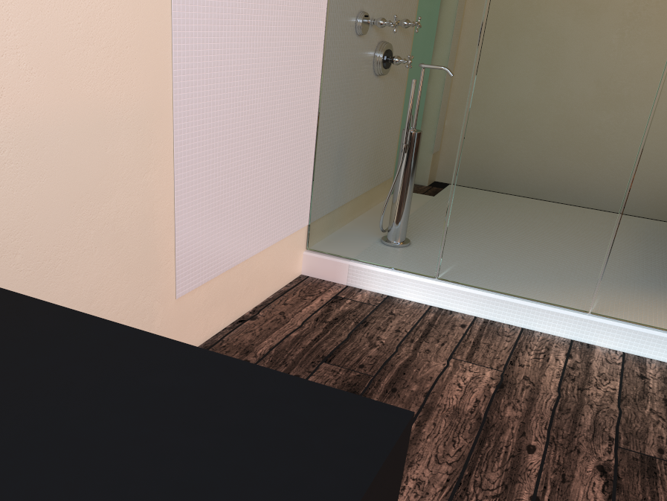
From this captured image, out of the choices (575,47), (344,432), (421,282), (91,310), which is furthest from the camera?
(421,282)

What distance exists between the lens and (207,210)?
7.73ft

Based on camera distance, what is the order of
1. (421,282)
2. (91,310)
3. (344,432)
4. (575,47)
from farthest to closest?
1. (421,282)
2. (575,47)
3. (91,310)
4. (344,432)

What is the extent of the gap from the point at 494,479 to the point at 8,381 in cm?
152

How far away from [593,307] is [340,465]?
233 cm

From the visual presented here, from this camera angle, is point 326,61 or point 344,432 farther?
point 326,61

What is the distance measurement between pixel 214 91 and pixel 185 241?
0.52 metres

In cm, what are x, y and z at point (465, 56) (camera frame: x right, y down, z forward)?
(53, -78, 269)

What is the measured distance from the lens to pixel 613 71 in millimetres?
2490

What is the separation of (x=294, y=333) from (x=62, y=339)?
70.1 inches

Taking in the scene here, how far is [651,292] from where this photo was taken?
269cm

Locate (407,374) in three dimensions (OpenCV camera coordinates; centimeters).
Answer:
(28, 47, 248)

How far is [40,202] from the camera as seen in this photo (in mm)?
1643

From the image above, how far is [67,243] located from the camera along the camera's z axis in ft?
5.77

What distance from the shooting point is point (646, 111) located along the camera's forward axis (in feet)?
8.15

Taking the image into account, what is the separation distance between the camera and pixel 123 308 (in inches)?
80.7

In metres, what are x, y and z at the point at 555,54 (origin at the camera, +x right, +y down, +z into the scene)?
(0.85, -0.74, 2.56)

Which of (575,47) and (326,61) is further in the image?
(326,61)

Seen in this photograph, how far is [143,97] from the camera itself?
191cm

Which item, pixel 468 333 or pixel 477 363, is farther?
pixel 468 333

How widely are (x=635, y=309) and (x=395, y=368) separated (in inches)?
41.7

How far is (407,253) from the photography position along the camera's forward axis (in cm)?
307

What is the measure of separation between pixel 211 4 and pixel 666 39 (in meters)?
1.60
